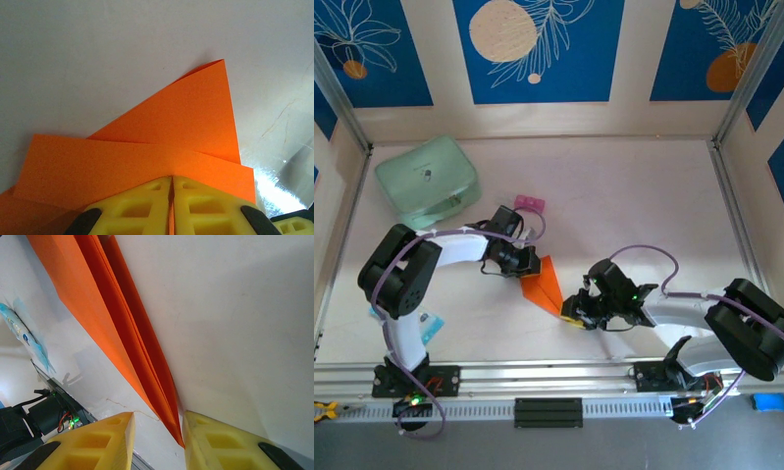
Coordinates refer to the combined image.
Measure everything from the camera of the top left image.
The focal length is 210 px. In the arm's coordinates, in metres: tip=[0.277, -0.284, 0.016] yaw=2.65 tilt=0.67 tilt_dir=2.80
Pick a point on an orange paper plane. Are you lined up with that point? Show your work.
Orange paper plane: pixel (171, 126)
Where the gripper would land if lowered vertically: (169, 185)
Error right in the picture ≈ -0.001 m
Error up in the picture ≈ 0.032 m
Picture right, in the arm's axes = (cos(yaw), sin(yaw)) = (cos(2.65), sin(2.65)) = (-0.882, 0.472)
Picture up, in the arm's axes = (-sin(yaw), cos(yaw)) = (-0.472, -0.882)
Move = error right * picture right + error up * picture up = -0.001 * (-0.882, 0.472) + 0.032 * (-0.472, -0.882) = (-0.014, -0.029) m
New position = tip + move = (0.277, -0.284) + (-0.014, -0.029) = (0.263, -0.313) m
Length of the move = sqrt((-0.014)^2 + (-0.029)^2) = 0.032 m
Lined up (within 0.02 m)? 0.032 >= 0.02, so no
